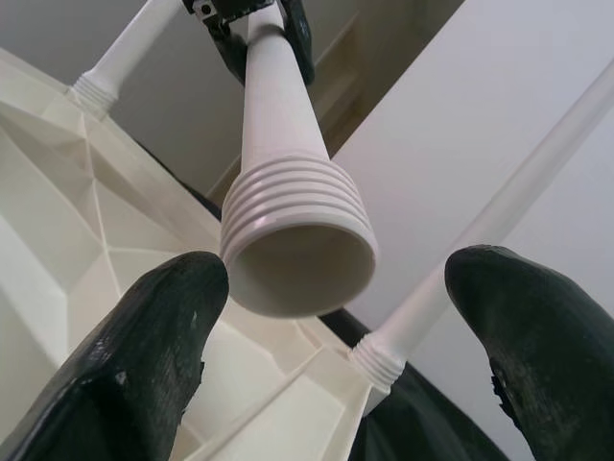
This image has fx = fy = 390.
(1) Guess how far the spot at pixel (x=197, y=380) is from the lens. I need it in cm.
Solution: Its depth is about 8.5 centimetres.
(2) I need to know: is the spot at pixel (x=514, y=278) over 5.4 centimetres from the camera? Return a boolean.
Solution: True
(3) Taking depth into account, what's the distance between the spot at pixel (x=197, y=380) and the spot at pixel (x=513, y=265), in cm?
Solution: Estimated: 7.2 centimetres.
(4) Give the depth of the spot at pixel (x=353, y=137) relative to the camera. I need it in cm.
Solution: Somewhere near 67.3 centimetres.
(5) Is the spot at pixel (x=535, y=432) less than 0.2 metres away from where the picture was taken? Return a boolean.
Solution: True
